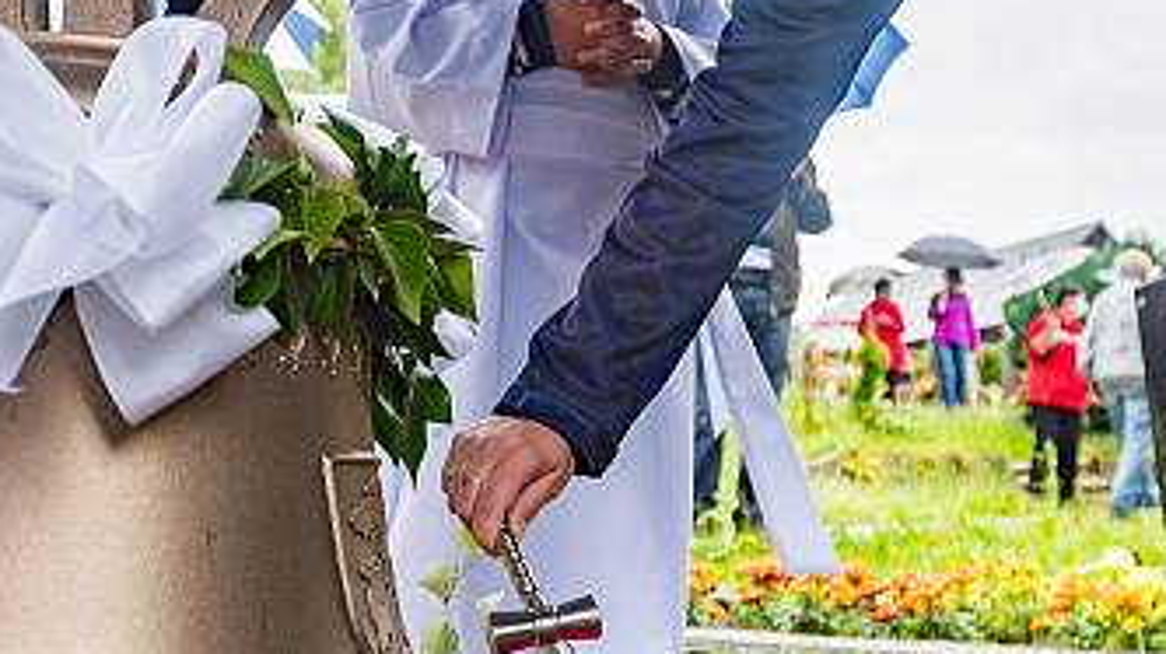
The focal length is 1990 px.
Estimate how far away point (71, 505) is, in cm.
125.8
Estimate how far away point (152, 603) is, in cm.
125.6
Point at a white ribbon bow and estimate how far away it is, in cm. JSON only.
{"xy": [89, 215], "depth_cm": 119.4}
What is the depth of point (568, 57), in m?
2.683
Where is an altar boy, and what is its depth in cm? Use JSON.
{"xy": [547, 173], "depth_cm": 277.2}
